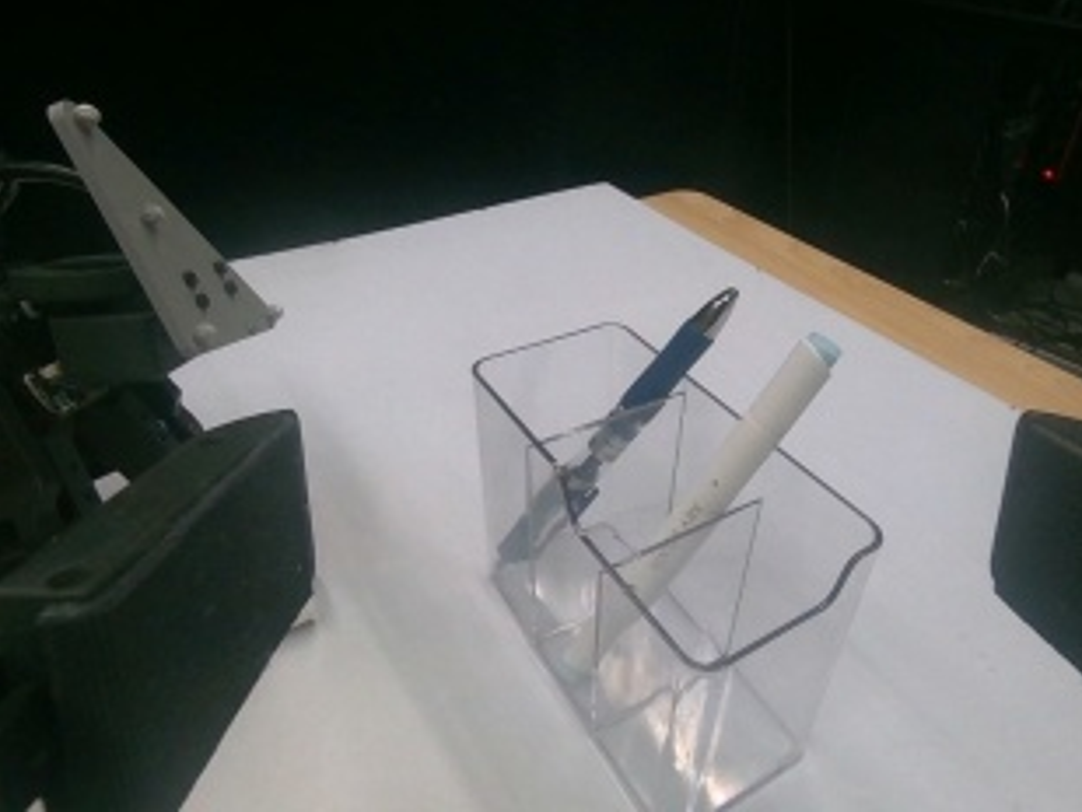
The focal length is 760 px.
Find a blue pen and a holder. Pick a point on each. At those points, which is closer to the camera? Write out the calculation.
Blue pen: at (688, 348), depth ≈ 24.1 cm
Holder: at (691, 684), depth ≈ 17.9 cm
Comparison: 17.9 < 24.1
Answer: holder
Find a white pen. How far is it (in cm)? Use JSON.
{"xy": [800, 379], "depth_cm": 20.4}
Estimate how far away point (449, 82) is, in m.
1.034
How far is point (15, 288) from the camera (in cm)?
21.5
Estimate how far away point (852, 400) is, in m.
0.413
